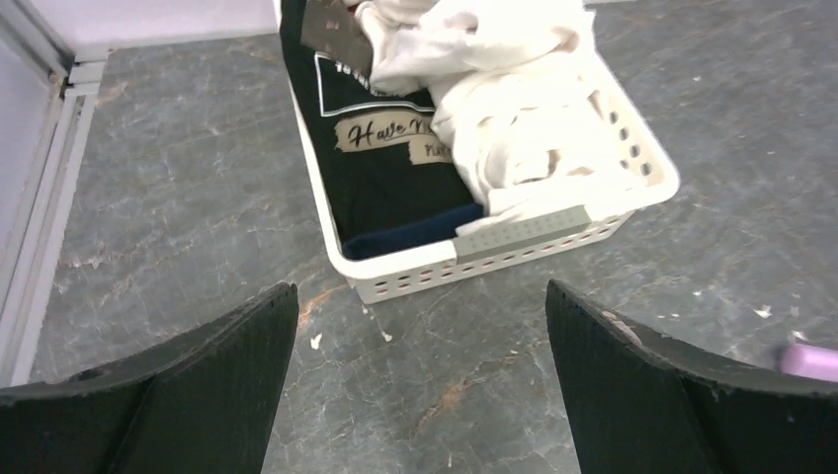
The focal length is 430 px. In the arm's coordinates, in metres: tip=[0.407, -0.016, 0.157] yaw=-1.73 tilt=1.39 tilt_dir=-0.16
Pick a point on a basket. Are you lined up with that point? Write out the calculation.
Basket: pixel (455, 252)
Spot straight below the gripper: (423, 376)
Gap right in the image ≈ 0.018 m
Gap up in the image ≈ 0.047 m
Image right, in the arm's axes = (cos(yaw), sin(yaw)) = (cos(-1.73), sin(-1.73)) = (-0.159, -0.987)
Image up, in the arm's axes = (-sin(yaw), cos(yaw)) = (0.987, -0.159)
Move = gap right * image right + gap up * image up = 0.018 * (-0.159, -0.987) + 0.047 * (0.987, -0.159) = (0.044, -0.025) m
New position = tip + move = (0.407, -0.016) + (0.044, -0.025) = (0.451, -0.041) m
Length of the move = sqrt(0.044^2 + (-0.025)^2) = 0.051 m
Lined up (within 0.02 m)? 0.051 >= 0.02, so no
